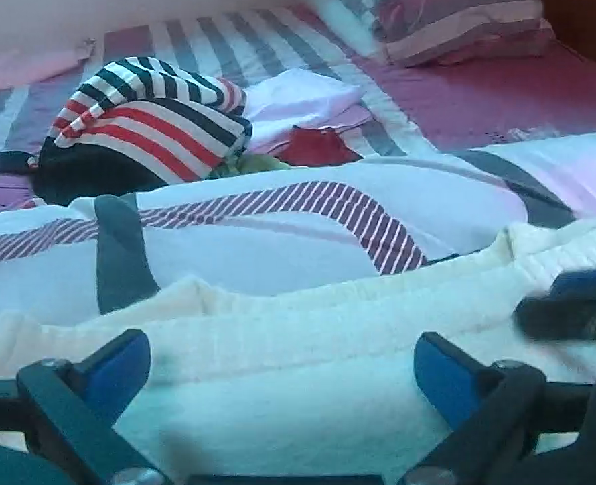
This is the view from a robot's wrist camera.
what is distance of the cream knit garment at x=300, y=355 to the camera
191 millimetres

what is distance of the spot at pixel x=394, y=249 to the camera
241 millimetres

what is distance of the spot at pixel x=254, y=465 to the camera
153 millimetres

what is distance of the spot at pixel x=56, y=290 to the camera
218 millimetres

